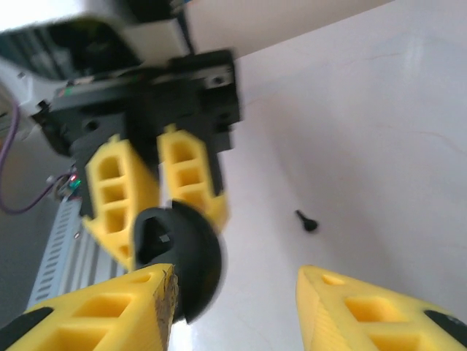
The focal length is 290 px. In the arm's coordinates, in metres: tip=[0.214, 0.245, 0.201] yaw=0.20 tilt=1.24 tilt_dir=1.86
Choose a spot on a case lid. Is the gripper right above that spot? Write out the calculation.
Case lid: pixel (182, 259)
Spot straight below the gripper: below the image
Gap right in the image ~ -0.018 m
Gap up in the image ~ 0.007 m
Image right, in the arm's axes = (cos(yaw), sin(yaw)) = (cos(0.20), sin(0.20)) = (0.980, 0.199)
Image up, in the arm's axes = (-sin(yaw), cos(yaw)) = (-0.199, 0.980)
Move = gap right * image right + gap up * image up = -0.018 * (0.980, 0.199) + 0.007 * (-0.199, 0.980) = (-0.019, 0.003) m
Target = tip + move = (0.214, 0.245) + (-0.019, 0.003) = (0.195, 0.248) m
Distance to move = sqrt((-0.019)**2 + 0.003**2) = 0.019 m
Lined up (within 0.02 m)? 0.019 < 0.02, so yes
